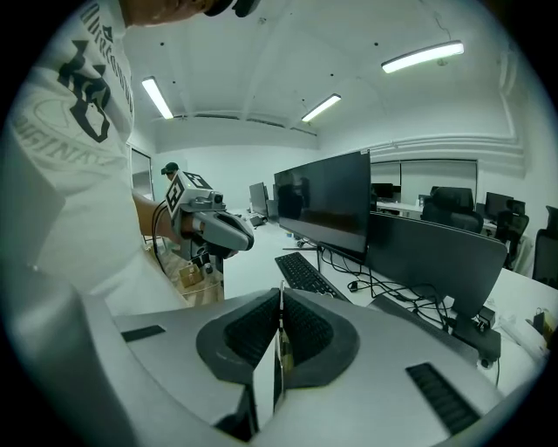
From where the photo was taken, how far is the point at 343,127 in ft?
10.254

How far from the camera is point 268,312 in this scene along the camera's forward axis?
0.082 metres

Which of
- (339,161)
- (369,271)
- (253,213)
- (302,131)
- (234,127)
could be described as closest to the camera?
(339,161)

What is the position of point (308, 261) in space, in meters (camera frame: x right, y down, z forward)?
(0.132, 0.177, 0.618)

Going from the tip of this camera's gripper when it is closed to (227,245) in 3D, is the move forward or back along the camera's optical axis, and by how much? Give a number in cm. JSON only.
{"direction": "forward", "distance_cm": 8.7}

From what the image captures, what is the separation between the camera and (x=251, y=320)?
0.065 meters

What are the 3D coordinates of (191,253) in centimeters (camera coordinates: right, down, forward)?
(-17.1, 5.5, 22.0)

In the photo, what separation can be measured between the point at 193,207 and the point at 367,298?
54.9 centimetres

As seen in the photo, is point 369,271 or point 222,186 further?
point 222,186

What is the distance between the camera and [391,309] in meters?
0.275

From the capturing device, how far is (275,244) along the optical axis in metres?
0.906

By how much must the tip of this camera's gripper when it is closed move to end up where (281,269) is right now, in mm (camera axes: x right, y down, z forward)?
(8, 151, 480)

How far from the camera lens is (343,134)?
3.186m

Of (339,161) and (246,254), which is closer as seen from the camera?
(339,161)

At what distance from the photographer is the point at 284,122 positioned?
369.5 centimetres

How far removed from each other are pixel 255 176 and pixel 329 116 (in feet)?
9.659

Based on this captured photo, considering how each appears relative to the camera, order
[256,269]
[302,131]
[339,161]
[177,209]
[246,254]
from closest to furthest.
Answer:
[177,209] < [339,161] < [256,269] < [246,254] < [302,131]

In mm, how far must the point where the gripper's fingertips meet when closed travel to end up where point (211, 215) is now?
171

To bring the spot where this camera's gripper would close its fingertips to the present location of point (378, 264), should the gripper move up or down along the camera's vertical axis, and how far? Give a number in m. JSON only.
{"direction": "down", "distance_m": 0.110}

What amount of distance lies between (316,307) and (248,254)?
760 millimetres

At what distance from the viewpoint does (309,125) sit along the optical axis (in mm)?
3854

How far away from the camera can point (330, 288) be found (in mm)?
421

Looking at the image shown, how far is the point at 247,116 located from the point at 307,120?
1.836m

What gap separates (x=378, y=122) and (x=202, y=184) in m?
3.893

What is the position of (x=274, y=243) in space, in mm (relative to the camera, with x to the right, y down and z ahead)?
(-48, 130, 927)

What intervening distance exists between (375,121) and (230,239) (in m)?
3.971

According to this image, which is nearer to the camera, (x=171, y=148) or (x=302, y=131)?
(x=171, y=148)
